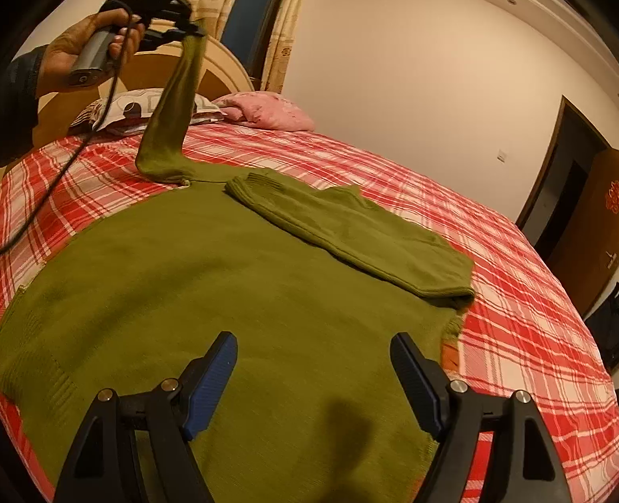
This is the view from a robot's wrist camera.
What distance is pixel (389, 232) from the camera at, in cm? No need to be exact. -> 35 cm
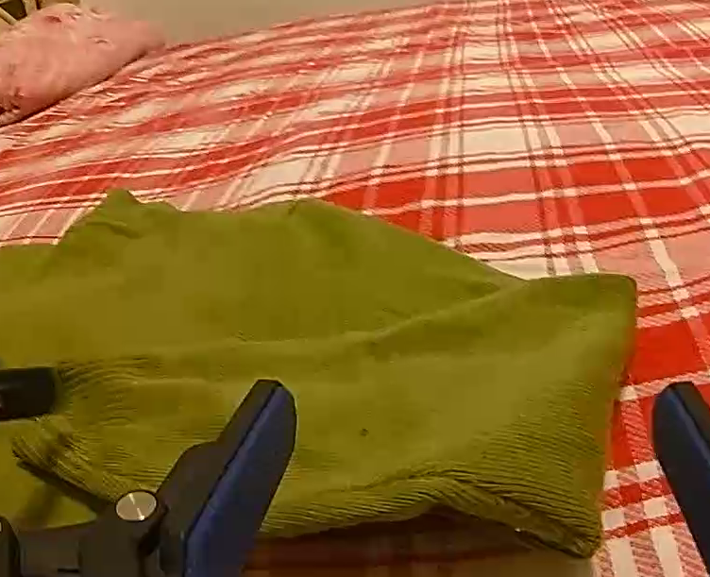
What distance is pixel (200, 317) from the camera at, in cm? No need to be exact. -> 28 cm
